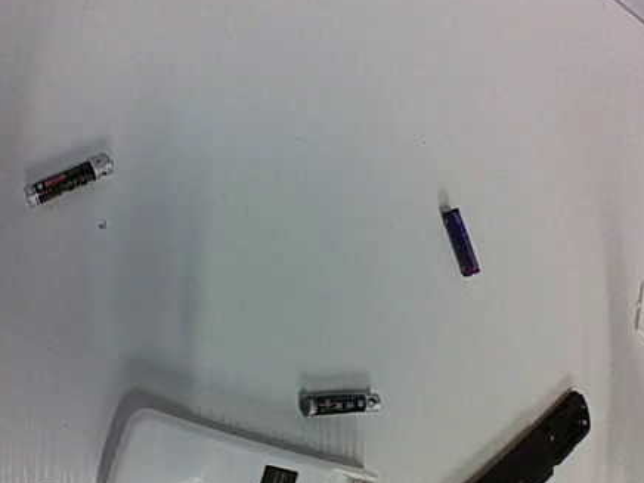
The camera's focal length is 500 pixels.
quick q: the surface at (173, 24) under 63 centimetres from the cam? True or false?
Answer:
true
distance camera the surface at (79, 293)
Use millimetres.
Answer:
It's roughly 208 millimetres from the lens.
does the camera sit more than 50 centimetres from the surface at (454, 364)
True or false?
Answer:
false
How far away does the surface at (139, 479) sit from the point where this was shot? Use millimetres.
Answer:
The surface at (139, 479) sits about 188 millimetres away.
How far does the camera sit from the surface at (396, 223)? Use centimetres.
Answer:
Looks like 29.3 centimetres.
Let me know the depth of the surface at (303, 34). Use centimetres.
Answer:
I'd estimate 29.1 centimetres.
